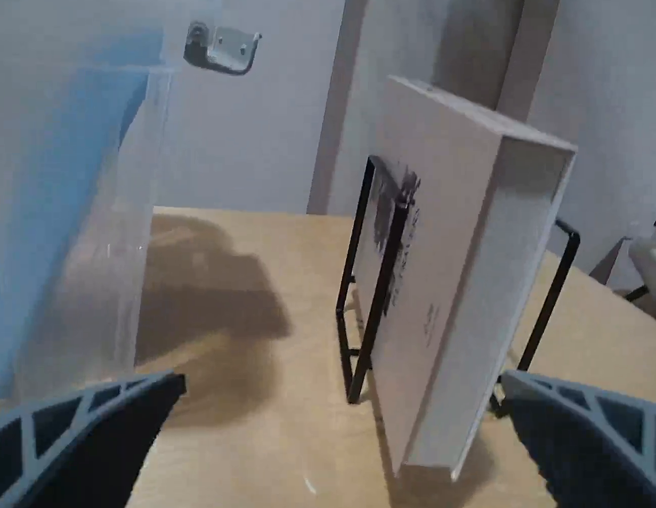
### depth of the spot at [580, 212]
Looks like 203.7 cm.

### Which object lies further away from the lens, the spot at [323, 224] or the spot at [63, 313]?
The spot at [323, 224].

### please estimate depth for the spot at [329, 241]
About 56.4 cm from the camera.

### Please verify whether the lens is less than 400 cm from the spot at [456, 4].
Yep

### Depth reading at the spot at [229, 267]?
Close to 46.4 cm.

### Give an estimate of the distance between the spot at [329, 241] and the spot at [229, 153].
I'd say 91.8 cm.

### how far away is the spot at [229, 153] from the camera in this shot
Somewhere near 139.3 cm.

